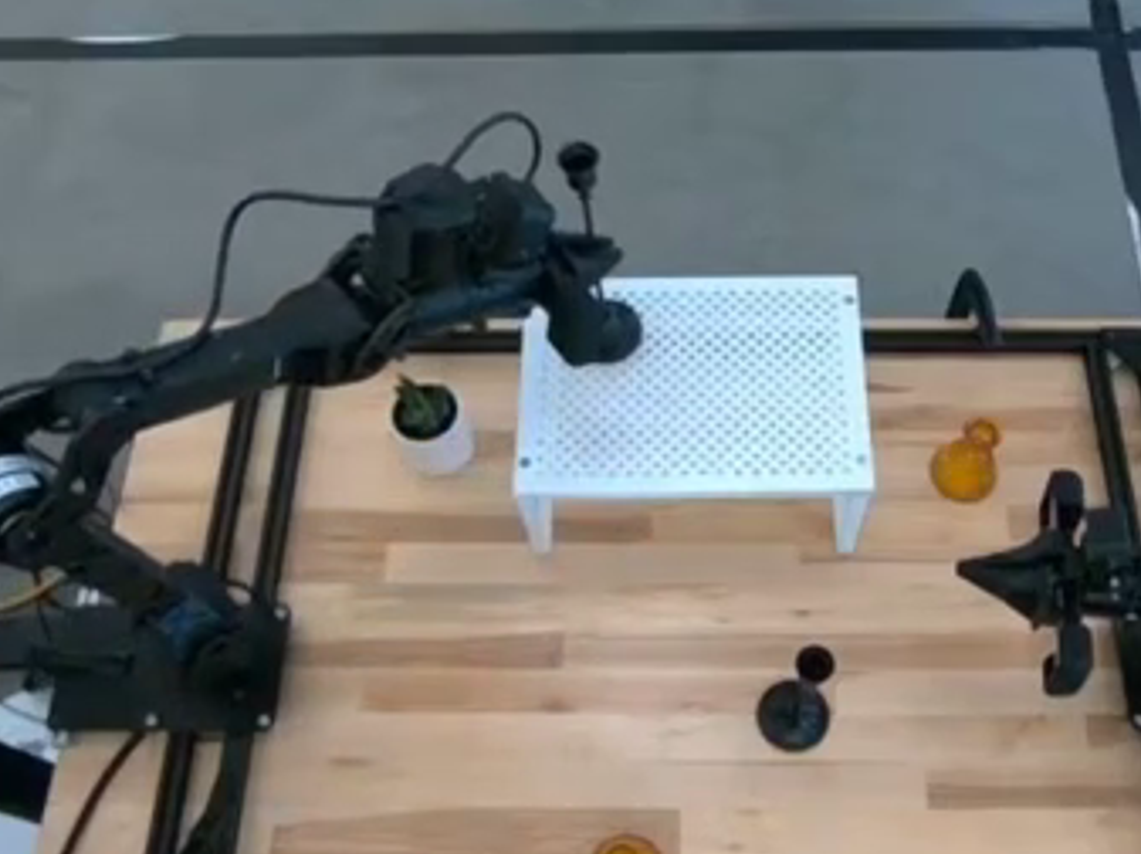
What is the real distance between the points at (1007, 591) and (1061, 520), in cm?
8.1
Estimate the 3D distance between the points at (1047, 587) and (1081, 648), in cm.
5.7
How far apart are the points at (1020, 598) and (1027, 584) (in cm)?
2.8
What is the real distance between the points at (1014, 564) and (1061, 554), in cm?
3.8
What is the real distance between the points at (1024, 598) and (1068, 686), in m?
0.083
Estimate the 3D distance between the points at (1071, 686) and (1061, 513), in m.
0.155
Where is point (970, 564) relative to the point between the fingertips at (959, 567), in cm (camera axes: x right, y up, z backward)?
0.7, 0.3, 0.7
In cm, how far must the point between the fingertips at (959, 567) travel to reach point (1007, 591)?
4.3
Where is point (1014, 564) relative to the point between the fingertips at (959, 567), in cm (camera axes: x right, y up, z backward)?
4.3, 0.3, 0.9
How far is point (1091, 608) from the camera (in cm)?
87.0
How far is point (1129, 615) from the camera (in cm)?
86.9
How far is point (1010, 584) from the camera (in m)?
0.888
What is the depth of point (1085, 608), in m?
0.872
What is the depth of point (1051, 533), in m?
0.893
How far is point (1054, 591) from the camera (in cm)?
86.9
